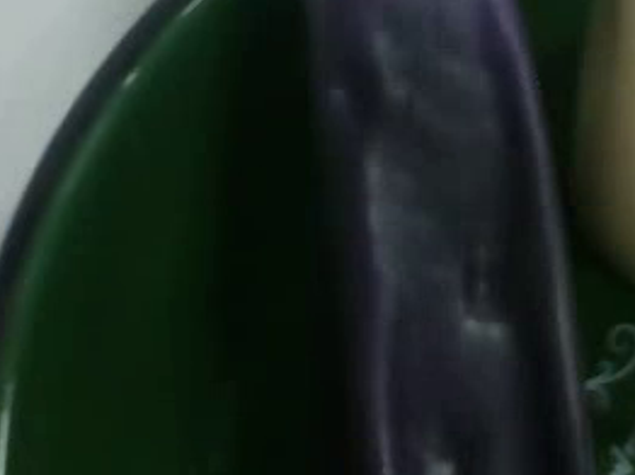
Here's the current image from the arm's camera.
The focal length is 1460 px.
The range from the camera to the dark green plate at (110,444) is 20.9 centimetres.
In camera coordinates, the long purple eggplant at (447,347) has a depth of 15.9 centimetres.
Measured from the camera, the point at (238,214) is 22.3 centimetres away.
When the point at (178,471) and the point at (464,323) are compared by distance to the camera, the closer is the point at (464,323).
